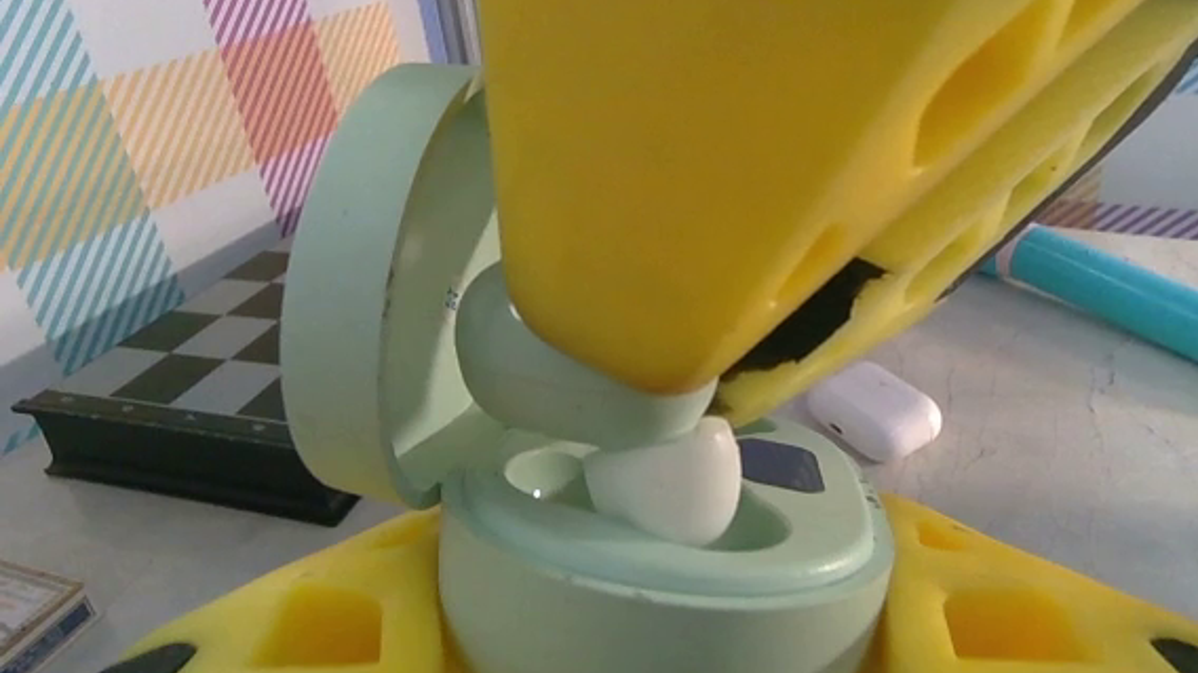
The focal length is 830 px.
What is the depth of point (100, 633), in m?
0.33
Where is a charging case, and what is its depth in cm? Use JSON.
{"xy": [654, 610], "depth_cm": 5.4}
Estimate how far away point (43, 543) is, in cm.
37.6
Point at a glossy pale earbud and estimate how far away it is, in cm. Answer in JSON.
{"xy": [671, 486], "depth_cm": 6.2}
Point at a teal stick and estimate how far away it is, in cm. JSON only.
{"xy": [1161, 315], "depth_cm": 42.5}
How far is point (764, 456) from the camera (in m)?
0.08
